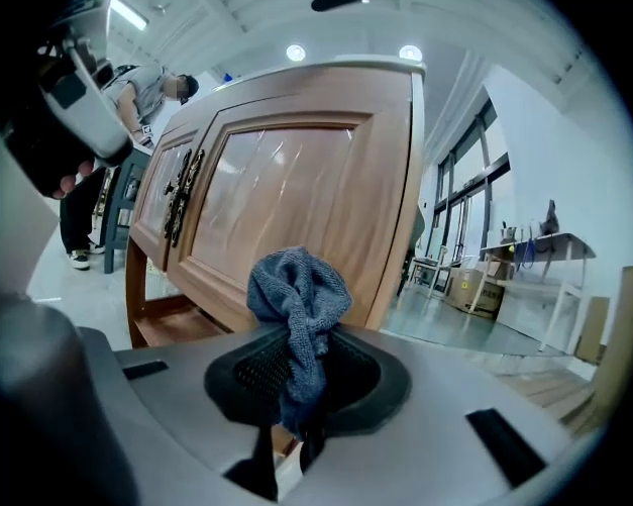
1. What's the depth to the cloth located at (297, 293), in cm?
Close to 9.9 centimeters.
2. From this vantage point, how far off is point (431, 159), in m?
Roughly 4.204 meters.
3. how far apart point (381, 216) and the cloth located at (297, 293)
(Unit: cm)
I get 8.1 centimeters.
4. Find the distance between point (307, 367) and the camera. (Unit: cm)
Estimated at 7.7 centimeters.
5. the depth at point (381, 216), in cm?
It's 10.6 centimeters away.
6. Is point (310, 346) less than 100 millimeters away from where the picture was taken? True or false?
true
